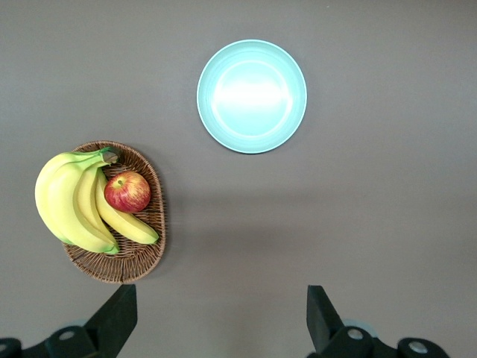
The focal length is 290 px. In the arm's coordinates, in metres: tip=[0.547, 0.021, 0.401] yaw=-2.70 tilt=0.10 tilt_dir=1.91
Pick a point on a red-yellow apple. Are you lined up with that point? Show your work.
Red-yellow apple: pixel (127, 190)
Going straight down, the gripper lands at: (237, 174)
Gap right in the image ≈ -0.190 m
Gap up in the image ≈ -0.013 m
Image right, in the arm's axes = (cos(yaw), sin(yaw)) = (cos(-2.70), sin(-2.70)) = (-0.904, -0.427)
Image up, in the arm's axes = (-sin(yaw), cos(yaw)) = (0.427, -0.904)
Move = gap right × image right + gap up × image up = -0.190 × (-0.904, -0.427) + (-0.013) × (0.427, -0.904) = (0.166, 0.093) m
New position = tip + move = (0.547, 0.021) + (0.166, 0.093) = (0.713, 0.114) m
Length of the move = √(0.166² + 0.093²) = 0.190 m
Lined up (within 0.02 m)? 0.190 ≥ 0.02, so no
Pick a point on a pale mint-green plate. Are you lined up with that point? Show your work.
Pale mint-green plate: pixel (252, 87)
Going straight down, the gripper lands at: (237, 174)
Gap right in the image ≈ 0.029 m
Gap up in the image ≈ 0.162 m
Image right, in the arm's axes = (cos(yaw), sin(yaw)) = (cos(-2.70), sin(-2.70)) = (-0.904, -0.427)
Image up, in the arm's axes = (-sin(yaw), cos(yaw)) = (0.427, -0.904)
Move = gap right × image right + gap up × image up = 0.029 × (-0.904, -0.427) + 0.162 × (0.427, -0.904) = (0.043, -0.159) m
New position = tip + move = (0.547, 0.021) + (0.043, -0.159) = (0.590, -0.138) m
Length of the move = √(0.043² + (-0.159)²) = 0.165 m
Lined up (within 0.02 m)? 0.165 ≥ 0.02, so no
